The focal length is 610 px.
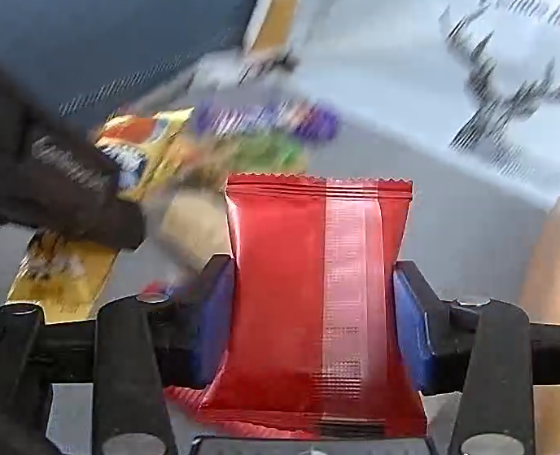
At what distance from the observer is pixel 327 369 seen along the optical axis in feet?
0.427

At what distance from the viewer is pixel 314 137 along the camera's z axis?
1.637ft

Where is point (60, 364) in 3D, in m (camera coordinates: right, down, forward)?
(-0.034, 0.022, 0.090)

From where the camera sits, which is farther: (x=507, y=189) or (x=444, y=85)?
(x=444, y=85)

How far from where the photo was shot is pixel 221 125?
18.68 inches

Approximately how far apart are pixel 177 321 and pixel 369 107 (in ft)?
1.661

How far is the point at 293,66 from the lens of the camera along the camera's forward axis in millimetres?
645

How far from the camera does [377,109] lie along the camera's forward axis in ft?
1.902

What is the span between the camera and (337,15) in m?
0.651

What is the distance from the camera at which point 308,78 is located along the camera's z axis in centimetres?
62.1

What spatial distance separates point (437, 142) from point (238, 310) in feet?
1.469

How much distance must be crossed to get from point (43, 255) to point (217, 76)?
0.413 m

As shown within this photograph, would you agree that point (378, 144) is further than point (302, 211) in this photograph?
Yes

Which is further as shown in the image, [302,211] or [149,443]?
[302,211]

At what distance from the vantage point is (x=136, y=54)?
46.4 cm

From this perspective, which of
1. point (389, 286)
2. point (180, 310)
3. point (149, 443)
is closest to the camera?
point (149, 443)

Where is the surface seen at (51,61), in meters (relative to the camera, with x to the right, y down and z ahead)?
(-0.156, -0.108, 0.381)

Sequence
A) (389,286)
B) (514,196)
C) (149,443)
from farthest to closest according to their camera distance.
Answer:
1. (514,196)
2. (389,286)
3. (149,443)

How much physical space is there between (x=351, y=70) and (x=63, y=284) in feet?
1.648

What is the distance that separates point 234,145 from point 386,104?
0.693 feet

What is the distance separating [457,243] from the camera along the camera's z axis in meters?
0.433

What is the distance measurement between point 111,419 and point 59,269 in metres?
0.132

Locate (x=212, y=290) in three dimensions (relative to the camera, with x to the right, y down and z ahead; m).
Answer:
(-0.013, 0.013, 0.120)
